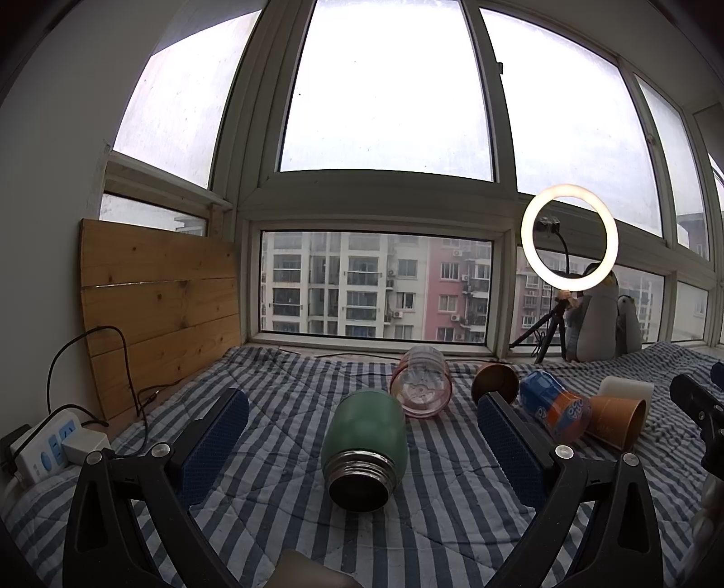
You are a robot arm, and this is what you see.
Looking at this photo, what's the depth of the spot at (158, 439) (cm)?
Depth: 22.9 cm.

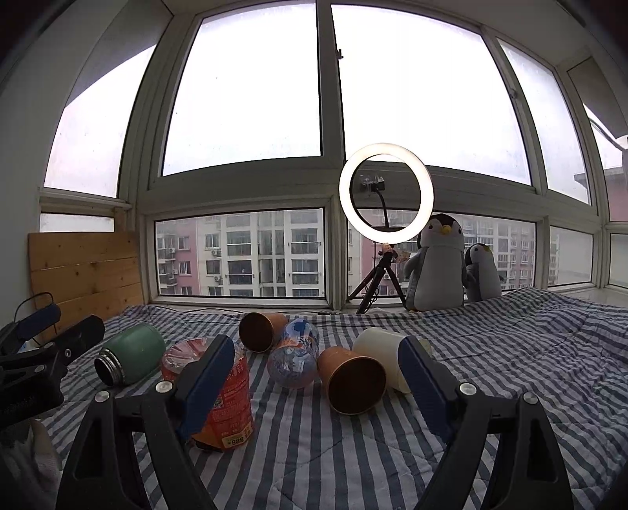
Looking at this photo, what's the depth of the spot at (256, 397) (cm)?
Depth: 26.8 cm.

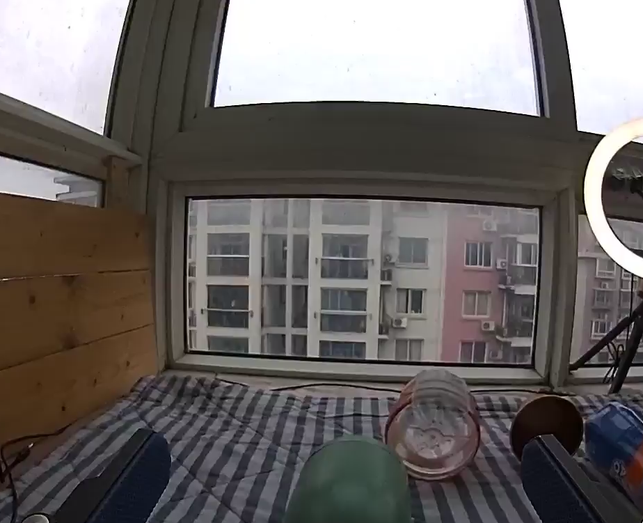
Looking at this photo, what's the depth of the spot at (513, 152) (cm)?
Depth: 63.1 cm.

